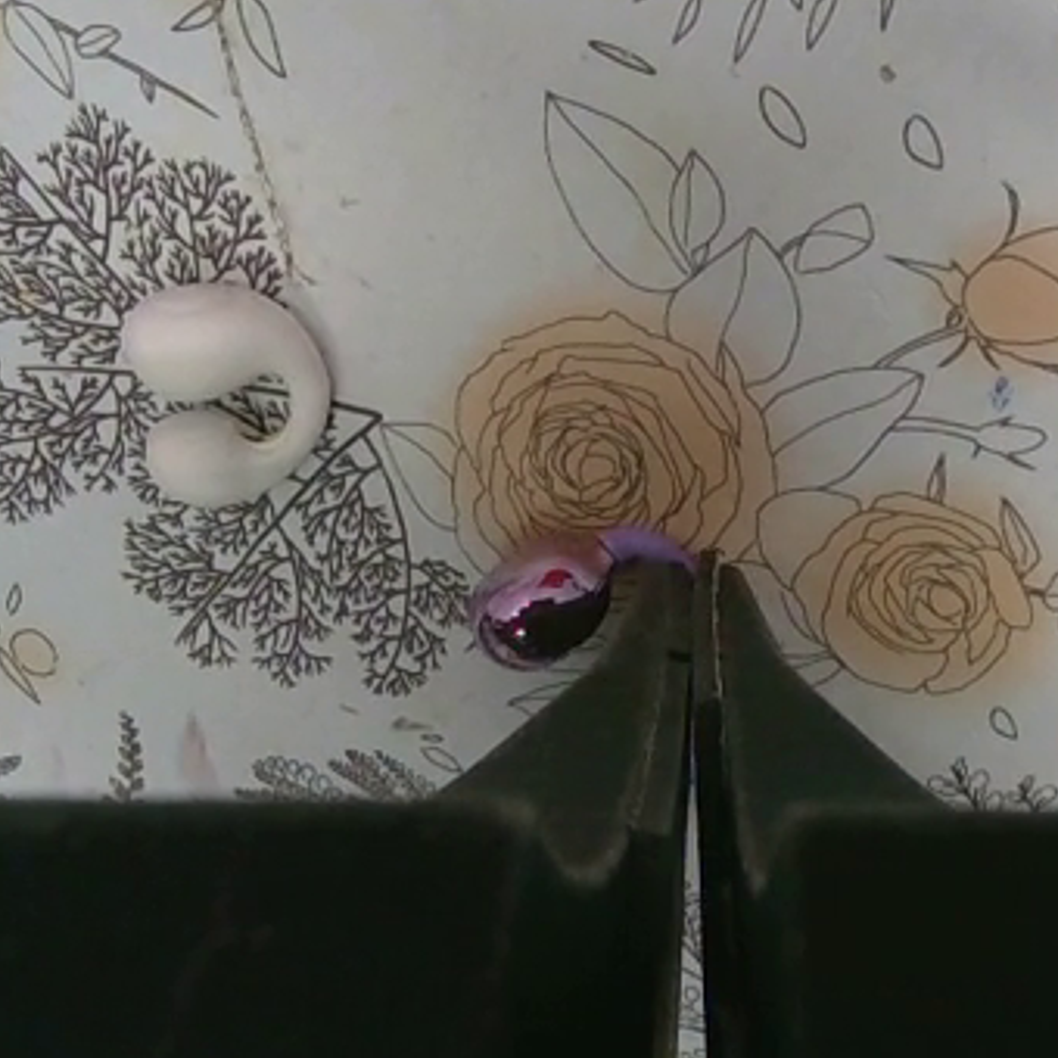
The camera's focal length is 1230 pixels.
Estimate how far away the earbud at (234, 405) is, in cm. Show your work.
Real span ≈ 2.7 cm
Edges: (204, 284), (256, 495)
Apparent span = √((256 - 204)² + (495 - 284)²) = 217 px
Depth = focal length · real span / apparent span = 1230 · 2.7 / 217 = 15.3 cm
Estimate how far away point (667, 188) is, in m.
0.139
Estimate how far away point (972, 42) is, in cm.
12.9
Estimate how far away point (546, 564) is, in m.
0.149
